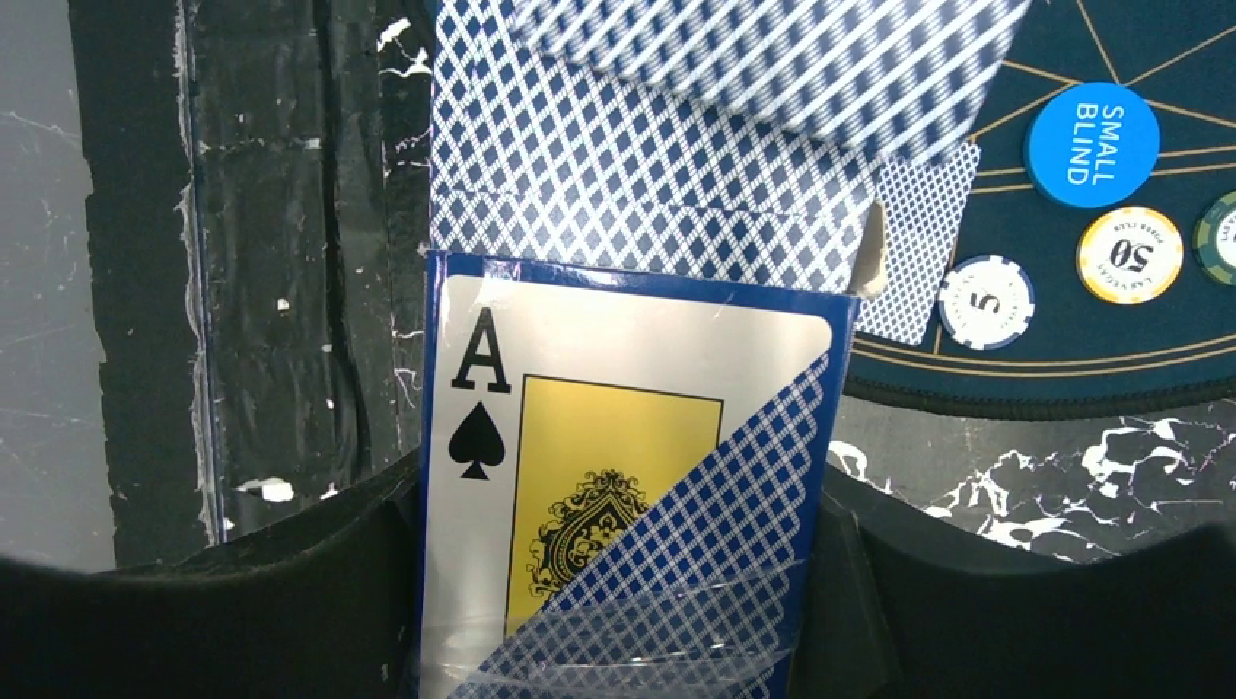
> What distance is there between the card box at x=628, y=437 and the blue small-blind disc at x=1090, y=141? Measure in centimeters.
Close to 26.7 centimeters.
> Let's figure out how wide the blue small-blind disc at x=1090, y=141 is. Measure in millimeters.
I'd estimate 52 millimeters.
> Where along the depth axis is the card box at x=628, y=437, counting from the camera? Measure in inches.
I'd estimate 3.8 inches.
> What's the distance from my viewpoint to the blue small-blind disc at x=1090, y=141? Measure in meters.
Around 0.254 meters.
